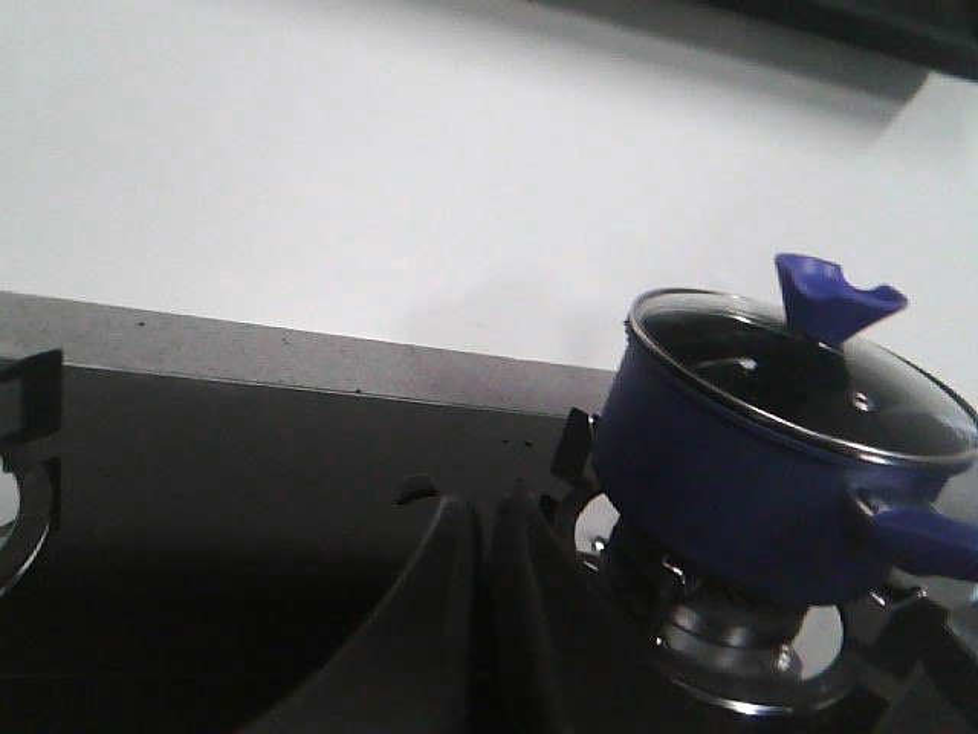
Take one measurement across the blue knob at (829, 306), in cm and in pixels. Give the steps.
True size: about 3.2 cm
Edges: (816, 339), (842, 276)
Apparent size = sqrt((842 - 816)^2 + (339 - 276)^2) = 68 px
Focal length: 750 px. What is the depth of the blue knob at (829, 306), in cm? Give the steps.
Distance from the camera = focal length * true size / apparent size = 750 * 3.2 / 68 = 35.3 cm
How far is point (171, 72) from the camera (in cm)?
48.7
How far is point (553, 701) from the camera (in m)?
0.058
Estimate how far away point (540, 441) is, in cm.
52.6
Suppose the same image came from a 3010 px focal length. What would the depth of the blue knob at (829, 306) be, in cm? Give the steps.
Distance from the camera = focal length * true size / apparent size = 3010 * 3.2 / 68 = 141.6 cm
